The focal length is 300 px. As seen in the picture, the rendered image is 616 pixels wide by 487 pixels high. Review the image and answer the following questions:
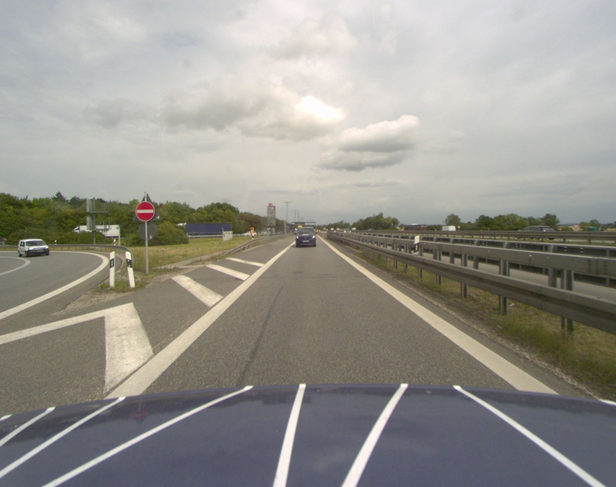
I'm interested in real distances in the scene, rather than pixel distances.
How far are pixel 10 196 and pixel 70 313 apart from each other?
92.6m

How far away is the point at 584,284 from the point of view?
3500 millimetres

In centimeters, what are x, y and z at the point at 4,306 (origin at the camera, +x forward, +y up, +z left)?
(752, -159, 770)

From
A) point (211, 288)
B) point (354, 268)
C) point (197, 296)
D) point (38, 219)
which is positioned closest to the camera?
point (197, 296)

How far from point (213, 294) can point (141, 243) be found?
4050cm

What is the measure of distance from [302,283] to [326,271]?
8.18ft

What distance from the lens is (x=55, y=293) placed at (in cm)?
913

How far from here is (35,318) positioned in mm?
6177

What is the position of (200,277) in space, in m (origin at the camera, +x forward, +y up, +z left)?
(11.04, -1.23, 3.97)

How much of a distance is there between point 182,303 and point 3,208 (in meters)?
91.8

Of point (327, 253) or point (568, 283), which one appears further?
point (327, 253)

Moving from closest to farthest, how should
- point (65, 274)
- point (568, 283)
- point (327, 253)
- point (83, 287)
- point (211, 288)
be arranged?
point (568, 283), point (211, 288), point (83, 287), point (65, 274), point (327, 253)

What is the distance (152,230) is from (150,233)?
2.16 ft

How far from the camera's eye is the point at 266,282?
9.63m

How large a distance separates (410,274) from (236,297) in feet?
20.6

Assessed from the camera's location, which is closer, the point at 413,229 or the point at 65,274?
the point at 65,274

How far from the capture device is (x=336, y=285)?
8869 millimetres

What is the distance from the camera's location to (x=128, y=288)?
9.21m

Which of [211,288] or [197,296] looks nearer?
[197,296]

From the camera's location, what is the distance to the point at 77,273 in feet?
45.8

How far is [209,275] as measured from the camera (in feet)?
37.4

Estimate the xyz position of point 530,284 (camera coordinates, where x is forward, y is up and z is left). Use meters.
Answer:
(8.62, -1.15, -6.24)

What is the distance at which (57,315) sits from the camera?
6.35 m
